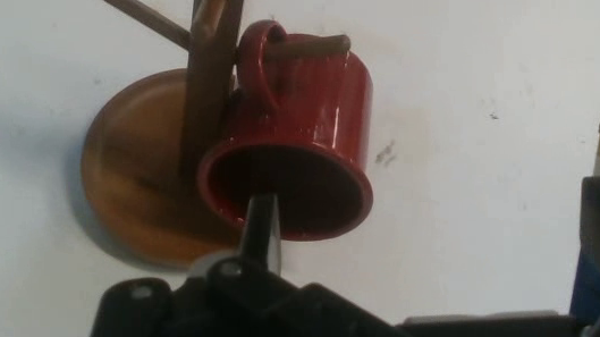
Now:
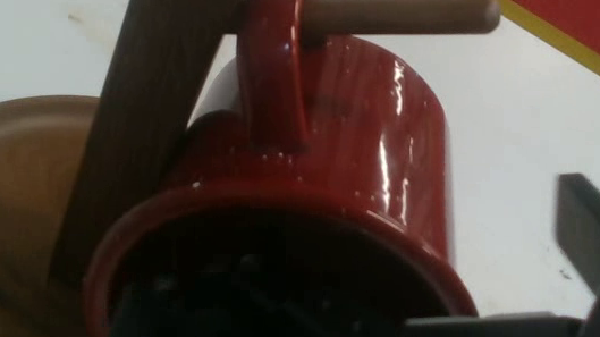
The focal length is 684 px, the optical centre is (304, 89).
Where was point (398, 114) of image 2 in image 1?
[324, 82]
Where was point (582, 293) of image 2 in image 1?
[504, 128]
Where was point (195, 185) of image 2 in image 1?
[231, 139]
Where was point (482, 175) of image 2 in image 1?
[438, 59]
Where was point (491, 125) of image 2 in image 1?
[448, 19]
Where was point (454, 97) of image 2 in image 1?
[420, 3]
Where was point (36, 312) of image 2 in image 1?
[177, 191]
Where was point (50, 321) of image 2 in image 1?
[184, 194]
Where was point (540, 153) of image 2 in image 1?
[485, 33]
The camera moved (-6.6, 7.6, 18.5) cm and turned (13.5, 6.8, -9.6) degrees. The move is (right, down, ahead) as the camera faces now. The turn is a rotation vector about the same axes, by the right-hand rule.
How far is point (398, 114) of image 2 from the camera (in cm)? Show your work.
Same point in image 1: (324, 82)
Lens distortion: small
Corrected for the turn = (324, 82) rotated by (-13.5, -6.8, 9.6) degrees = (229, 242)
Shift in x = 229 - 398 = -169 px
Pixels from centre = 229 - 304 = -75 px
Depth = (focal length · move right - pixels from centre · move ahead) / shift = (684 · (-6.6) - (-75) · 18.5) / (-169) = (-4514.4 - (-1387.5)) / (-169) = -3126.9 / (-169) = 18.5 cm
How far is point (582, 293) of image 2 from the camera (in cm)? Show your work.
Same point in image 1: (504, 128)
Lens distortion: small
Corrected for the turn = (504, 128) rotated by (-13.5, -6.8, 9.6) degrees = (403, 318)
Shift in x = 403 - 582 = -179 px
Pixels from centre = 403 - 304 = 99 px
Depth = (focal length · move right - pixels from centre · move ahead) / shift = (684 · (-6.6) - 99 · 18.5) / (-179) = (-4514.4 - 1831.5) / (-179) = -6345.9 / (-179) = 35.5 cm
